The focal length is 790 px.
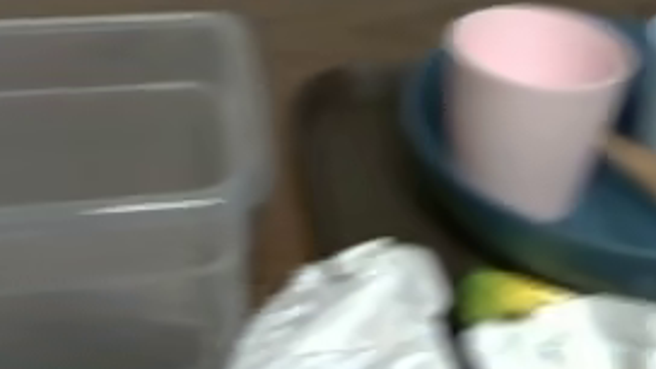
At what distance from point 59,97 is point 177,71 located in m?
0.053

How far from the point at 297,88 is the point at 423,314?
0.716ft

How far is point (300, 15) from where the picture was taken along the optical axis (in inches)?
21.86

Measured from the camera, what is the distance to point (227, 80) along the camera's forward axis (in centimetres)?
30.5

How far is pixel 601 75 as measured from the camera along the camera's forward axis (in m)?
0.339

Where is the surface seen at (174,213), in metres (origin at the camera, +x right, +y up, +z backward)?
(-0.046, -0.008, -0.238)

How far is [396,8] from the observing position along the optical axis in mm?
569

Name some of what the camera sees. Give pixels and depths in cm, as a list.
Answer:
- cups (541, 104): 31.4 cm
- tissue (348, 334): 27.3 cm

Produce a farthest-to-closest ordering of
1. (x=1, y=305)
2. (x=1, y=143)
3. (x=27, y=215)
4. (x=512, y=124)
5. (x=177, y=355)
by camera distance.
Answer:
1. (x=1, y=143)
2. (x=512, y=124)
3. (x=177, y=355)
4. (x=1, y=305)
5. (x=27, y=215)

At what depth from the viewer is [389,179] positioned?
40.4 centimetres

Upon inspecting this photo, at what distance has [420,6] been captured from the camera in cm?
57.4

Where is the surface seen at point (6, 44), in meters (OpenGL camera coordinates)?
(-0.136, 0.059, -0.322)

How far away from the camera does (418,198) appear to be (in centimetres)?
39.1

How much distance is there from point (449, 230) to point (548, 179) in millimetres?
54

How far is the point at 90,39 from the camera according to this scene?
327 mm

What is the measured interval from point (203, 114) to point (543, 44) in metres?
0.160

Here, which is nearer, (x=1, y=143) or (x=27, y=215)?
(x=27, y=215)

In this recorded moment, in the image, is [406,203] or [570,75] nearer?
[570,75]
